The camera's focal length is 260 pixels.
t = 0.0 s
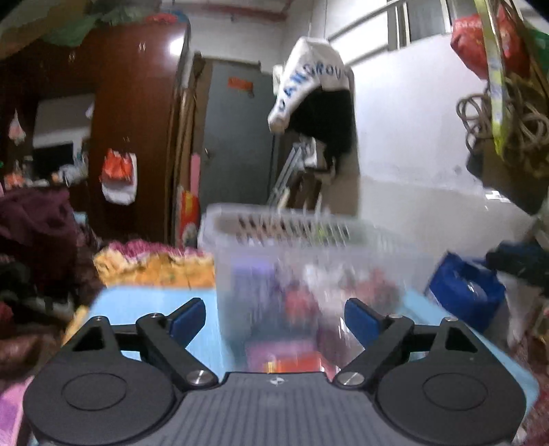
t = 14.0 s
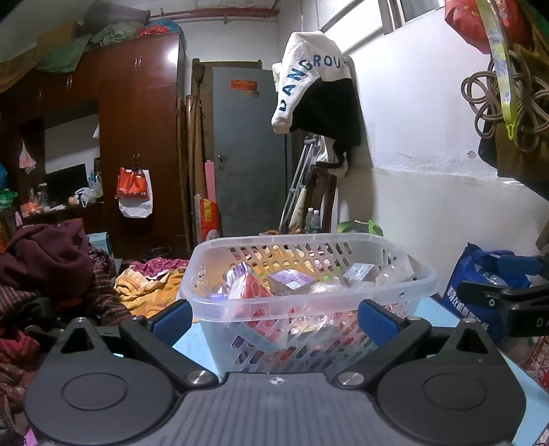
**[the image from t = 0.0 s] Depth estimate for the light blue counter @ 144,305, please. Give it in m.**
It's about 0.316 meters away.

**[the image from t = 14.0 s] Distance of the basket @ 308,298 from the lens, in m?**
Roughly 0.216 meters from the viewpoint.

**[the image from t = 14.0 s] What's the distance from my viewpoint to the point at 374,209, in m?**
That's 1.237 meters.

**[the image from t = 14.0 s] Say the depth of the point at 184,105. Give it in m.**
I'd say 2.196 meters.

